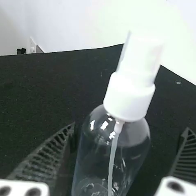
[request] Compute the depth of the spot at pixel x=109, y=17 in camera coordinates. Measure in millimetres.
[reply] 527 millimetres
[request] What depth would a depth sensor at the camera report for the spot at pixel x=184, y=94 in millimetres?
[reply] 322 millimetres
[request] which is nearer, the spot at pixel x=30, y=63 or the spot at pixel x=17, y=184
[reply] the spot at pixel x=17, y=184
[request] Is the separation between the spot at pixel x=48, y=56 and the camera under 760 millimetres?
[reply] yes
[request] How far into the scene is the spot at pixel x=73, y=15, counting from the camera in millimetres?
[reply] 661 millimetres
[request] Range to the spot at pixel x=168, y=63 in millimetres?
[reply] 427 millimetres
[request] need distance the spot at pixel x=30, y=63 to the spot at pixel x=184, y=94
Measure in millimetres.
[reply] 261 millimetres
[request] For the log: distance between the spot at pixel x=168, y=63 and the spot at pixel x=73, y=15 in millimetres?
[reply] 407 millimetres
